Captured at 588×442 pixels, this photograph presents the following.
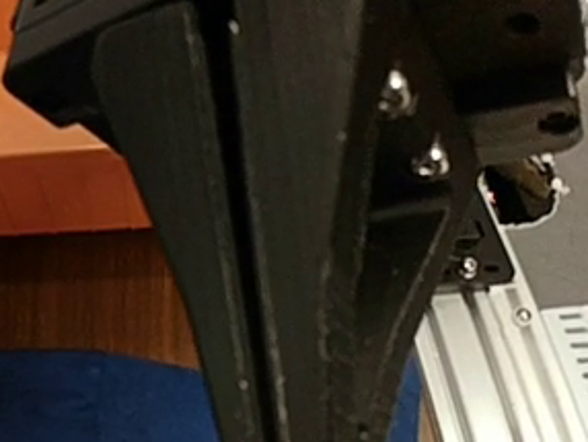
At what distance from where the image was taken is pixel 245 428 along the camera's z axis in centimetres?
8.8

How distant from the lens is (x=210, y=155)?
9.3cm

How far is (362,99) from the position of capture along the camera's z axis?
88 millimetres

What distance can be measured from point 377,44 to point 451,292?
0.356 m

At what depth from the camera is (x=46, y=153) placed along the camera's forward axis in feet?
1.111

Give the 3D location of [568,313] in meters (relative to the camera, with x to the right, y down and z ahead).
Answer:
(0.179, 0.058, 0.424)

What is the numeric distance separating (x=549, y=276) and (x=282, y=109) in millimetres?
400

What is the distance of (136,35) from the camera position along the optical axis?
0.328ft

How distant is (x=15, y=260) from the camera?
0.418 meters

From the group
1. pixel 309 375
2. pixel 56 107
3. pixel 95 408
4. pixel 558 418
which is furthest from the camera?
pixel 558 418

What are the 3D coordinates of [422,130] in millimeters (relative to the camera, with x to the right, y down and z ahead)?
(21, -15, 111)

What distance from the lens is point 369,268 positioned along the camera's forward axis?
11.8 centimetres

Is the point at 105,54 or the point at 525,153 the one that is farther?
the point at 525,153

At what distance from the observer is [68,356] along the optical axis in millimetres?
364

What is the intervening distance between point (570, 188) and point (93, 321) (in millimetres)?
361

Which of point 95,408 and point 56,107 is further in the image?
point 95,408

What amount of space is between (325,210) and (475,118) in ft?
0.175

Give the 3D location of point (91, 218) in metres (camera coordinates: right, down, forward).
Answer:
(-0.125, -0.002, 0.416)

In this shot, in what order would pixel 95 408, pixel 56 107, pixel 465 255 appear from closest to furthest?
1. pixel 56 107
2. pixel 95 408
3. pixel 465 255

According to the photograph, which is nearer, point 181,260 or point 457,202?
point 181,260

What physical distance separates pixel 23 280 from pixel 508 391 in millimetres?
302

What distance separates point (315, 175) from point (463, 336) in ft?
1.130

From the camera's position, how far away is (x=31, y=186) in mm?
375
